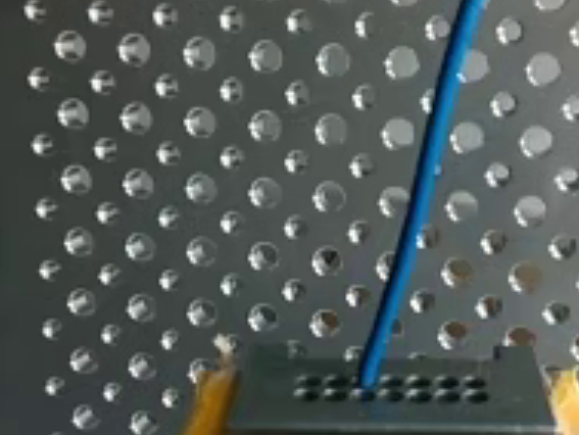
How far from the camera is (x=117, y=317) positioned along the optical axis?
11.89 inches

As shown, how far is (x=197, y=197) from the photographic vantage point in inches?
11.35

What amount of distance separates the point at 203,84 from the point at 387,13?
0.192ft

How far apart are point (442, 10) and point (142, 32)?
0.089m

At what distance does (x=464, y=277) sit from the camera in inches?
10.80

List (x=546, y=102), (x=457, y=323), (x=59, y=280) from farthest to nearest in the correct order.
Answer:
1. (x=59, y=280)
2. (x=457, y=323)
3. (x=546, y=102)

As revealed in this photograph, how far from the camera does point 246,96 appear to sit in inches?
10.93

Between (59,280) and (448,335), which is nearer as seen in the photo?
(448,335)

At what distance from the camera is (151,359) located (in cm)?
30.3

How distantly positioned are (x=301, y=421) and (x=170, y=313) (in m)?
0.188

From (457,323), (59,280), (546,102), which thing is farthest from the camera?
(59,280)

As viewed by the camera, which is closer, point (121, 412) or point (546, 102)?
point (546, 102)

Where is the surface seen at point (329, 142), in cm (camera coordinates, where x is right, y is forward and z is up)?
(1.2, 27.5, 2.2)

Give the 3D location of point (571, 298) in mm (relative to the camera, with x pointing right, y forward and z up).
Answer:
(83, 265, -24)

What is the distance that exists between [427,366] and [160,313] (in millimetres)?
184

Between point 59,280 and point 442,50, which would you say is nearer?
point 442,50

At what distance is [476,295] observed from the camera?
10.71 inches

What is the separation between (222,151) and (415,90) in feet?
0.201

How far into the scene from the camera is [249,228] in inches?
11.24

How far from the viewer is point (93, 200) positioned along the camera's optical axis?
0.971 feet

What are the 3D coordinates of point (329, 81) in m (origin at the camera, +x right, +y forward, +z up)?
(0.012, 0.271, 0.039)

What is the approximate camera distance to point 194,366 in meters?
0.300

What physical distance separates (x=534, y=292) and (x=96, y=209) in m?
0.138
